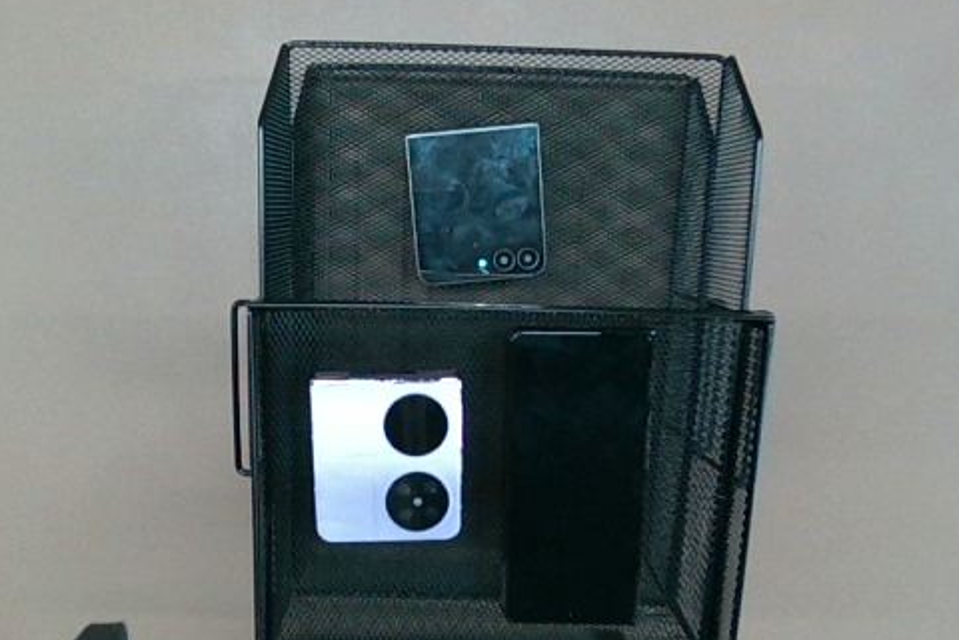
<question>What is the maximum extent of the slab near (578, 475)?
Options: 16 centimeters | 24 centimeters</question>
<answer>16 centimeters</answer>
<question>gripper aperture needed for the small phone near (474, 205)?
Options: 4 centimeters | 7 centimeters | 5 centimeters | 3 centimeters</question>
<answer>7 centimeters</answer>
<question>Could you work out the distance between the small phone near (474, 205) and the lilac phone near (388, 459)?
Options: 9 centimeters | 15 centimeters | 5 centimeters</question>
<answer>15 centimeters</answer>
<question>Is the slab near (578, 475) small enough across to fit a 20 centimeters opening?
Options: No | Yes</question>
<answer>Yes</answer>
